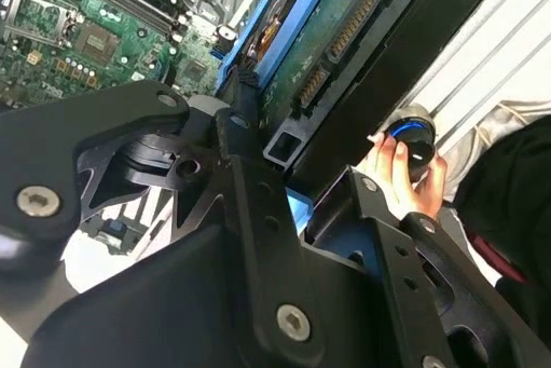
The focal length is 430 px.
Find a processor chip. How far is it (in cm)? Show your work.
Pixel: (96, 43)
Endpoints: (78, 35), (113, 52)
Apparent size = √((113 - 78)² + (52 - 35)²) = 39 px
Real size ≈ 4.1 cm
Depth = focal length × real size / apparent size = 430 × 4.1 / 39 = 45.2 cm
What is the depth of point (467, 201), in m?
0.863
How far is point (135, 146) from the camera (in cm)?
10.4
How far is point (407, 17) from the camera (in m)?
0.106
